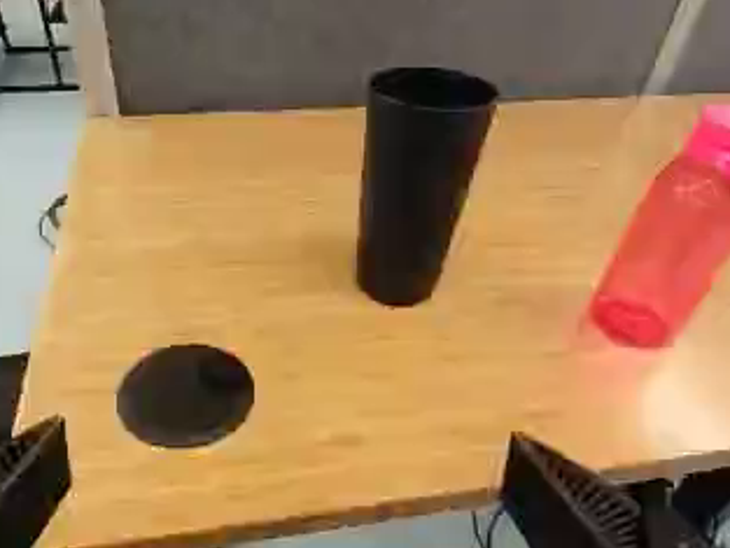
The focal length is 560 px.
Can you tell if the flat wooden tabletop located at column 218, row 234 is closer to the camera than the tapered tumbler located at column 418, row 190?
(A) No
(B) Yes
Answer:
(A)
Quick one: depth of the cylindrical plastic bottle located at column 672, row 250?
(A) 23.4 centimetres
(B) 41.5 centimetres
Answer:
(B)
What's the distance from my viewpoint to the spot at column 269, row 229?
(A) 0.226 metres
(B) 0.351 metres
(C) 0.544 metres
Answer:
(C)
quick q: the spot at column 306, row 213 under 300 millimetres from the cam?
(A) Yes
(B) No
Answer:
(B)
